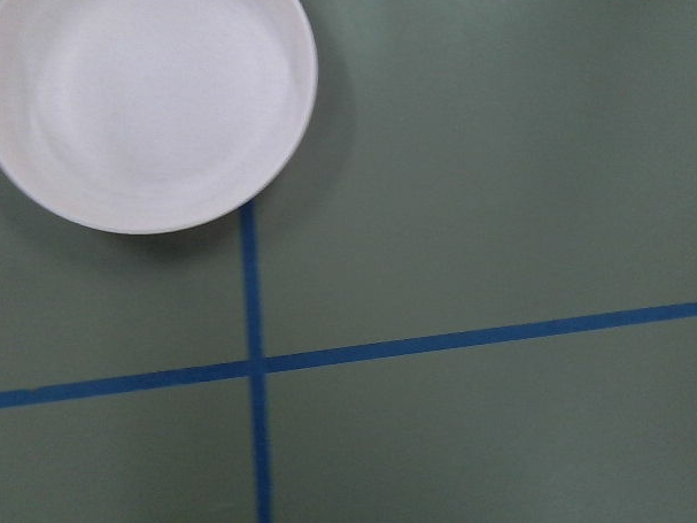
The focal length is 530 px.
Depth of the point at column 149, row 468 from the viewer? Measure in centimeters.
roughly 33.3 cm

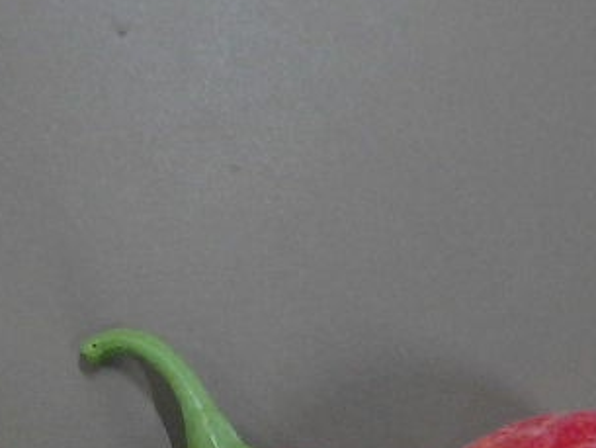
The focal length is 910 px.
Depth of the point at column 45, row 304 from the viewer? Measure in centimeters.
roughly 23.1 cm

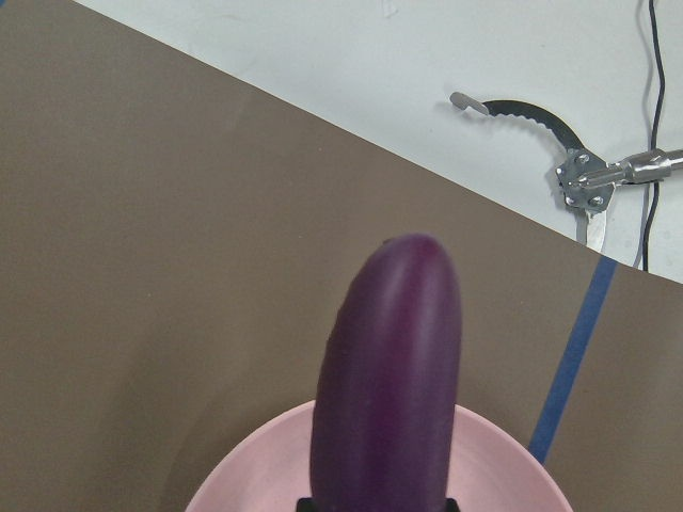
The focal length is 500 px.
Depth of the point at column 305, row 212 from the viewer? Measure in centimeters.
roughly 28.6 cm

